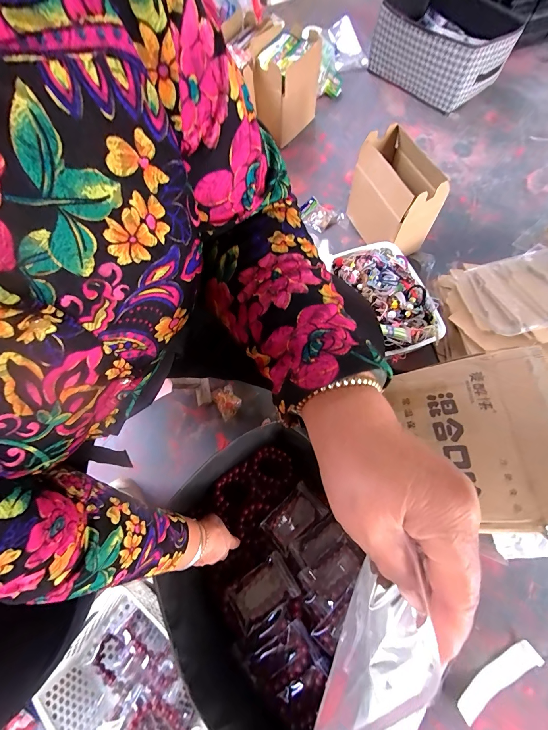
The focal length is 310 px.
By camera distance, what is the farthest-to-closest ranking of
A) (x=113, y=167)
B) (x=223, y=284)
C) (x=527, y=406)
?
(x=527, y=406) → (x=223, y=284) → (x=113, y=167)

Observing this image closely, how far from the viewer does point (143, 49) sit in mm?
149

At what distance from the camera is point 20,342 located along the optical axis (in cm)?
16.8

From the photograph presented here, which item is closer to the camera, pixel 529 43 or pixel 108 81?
pixel 108 81

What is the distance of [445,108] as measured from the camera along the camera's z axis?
124.5 centimetres

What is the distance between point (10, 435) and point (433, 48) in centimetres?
164.3

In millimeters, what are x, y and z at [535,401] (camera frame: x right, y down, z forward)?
(416, 58, 488)

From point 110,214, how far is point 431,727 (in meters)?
0.868

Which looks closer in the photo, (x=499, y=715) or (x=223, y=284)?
(x=223, y=284)

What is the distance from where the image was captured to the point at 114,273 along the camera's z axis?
7.51 inches

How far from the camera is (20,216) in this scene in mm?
149

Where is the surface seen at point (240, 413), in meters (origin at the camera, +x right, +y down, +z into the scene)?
(-0.081, 0.116, 0.730)

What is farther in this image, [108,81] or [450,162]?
[450,162]

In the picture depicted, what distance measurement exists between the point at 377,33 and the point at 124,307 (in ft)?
5.621

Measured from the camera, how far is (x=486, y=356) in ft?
1.761

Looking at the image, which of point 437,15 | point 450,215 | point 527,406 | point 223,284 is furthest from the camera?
point 437,15

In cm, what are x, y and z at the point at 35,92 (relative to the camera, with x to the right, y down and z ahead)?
(-10.1, -11.6, 13.0)

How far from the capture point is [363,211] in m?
0.867

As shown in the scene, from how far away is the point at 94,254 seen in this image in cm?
17.9

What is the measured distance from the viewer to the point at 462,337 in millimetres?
724

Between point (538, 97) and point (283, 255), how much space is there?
1.596 m

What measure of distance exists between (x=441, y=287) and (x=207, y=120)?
802 millimetres

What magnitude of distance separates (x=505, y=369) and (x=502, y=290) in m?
0.300
